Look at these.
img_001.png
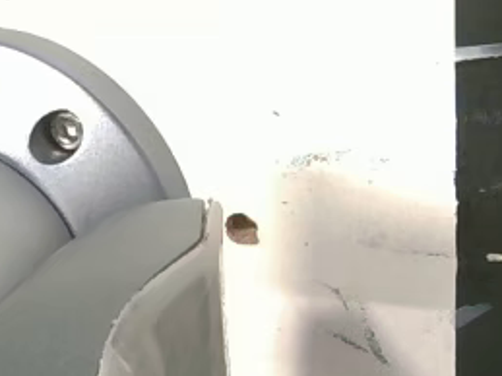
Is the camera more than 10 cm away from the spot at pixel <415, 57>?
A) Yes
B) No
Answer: A
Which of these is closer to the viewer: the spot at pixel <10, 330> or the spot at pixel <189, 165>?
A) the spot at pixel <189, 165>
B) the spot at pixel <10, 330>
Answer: B
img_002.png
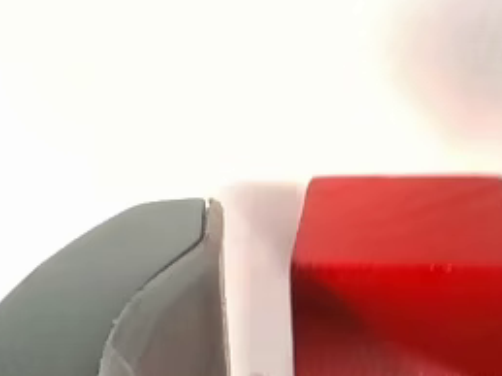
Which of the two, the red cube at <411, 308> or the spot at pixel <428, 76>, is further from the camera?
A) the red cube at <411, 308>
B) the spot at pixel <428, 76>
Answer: B
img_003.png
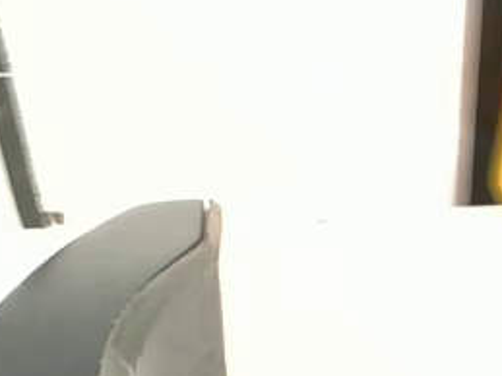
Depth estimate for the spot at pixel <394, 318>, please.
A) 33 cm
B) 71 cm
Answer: A
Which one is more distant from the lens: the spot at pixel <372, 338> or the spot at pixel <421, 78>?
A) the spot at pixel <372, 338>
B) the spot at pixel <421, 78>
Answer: A
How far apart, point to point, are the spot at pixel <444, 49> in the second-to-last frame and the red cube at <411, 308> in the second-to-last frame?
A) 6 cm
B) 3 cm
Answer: A
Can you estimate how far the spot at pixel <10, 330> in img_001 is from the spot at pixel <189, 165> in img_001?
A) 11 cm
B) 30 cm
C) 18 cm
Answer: A
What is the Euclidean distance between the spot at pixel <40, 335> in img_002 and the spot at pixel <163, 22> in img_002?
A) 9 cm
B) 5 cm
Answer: A
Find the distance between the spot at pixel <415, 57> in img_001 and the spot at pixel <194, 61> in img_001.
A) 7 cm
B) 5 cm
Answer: B
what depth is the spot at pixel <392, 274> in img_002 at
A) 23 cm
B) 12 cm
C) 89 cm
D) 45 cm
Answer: B
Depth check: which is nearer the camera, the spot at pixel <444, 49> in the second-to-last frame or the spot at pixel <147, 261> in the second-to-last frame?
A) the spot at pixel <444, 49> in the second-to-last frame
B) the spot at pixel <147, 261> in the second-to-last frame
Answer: B
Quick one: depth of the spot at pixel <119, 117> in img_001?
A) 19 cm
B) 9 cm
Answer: A
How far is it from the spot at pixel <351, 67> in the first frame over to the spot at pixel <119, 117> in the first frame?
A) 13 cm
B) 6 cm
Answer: B
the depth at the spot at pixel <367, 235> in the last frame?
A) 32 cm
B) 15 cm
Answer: A
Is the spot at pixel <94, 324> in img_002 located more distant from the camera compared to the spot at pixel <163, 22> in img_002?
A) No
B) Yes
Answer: A
